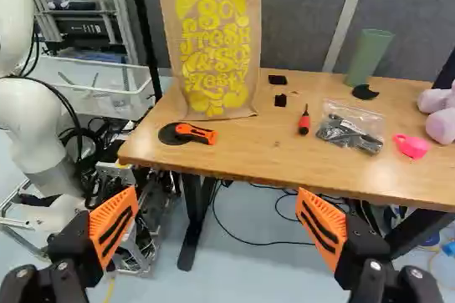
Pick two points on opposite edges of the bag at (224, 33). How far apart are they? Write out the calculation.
Actual span ≈ 21.5 cm
Endpoints: (167, 36), (260, 32)
Span in the image = √((260 - 167)² + (36 - 32)²) = 93 px
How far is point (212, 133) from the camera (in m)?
0.489
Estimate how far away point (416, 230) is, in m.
0.711
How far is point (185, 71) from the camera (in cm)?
46.0
